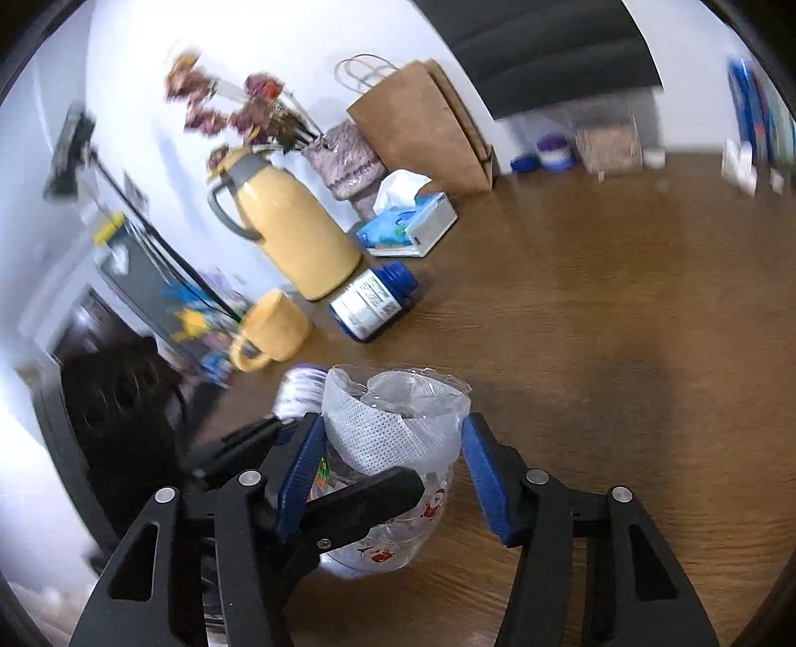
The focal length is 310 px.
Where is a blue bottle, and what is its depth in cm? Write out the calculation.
Pixel: (377, 295)
Opposite edges: (341, 327), (409, 270)
Apparent span = √((409 - 341)² + (327 - 270)²) = 89 px
Real span ≈ 9.7 cm
Depth = focal length × real span / apparent span = 310 × 9.7 / 89 = 33.8 cm
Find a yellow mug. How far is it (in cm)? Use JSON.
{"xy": [274, 326], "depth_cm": 43.7}
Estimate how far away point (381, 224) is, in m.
0.447
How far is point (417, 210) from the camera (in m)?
0.410
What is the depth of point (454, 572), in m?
0.145
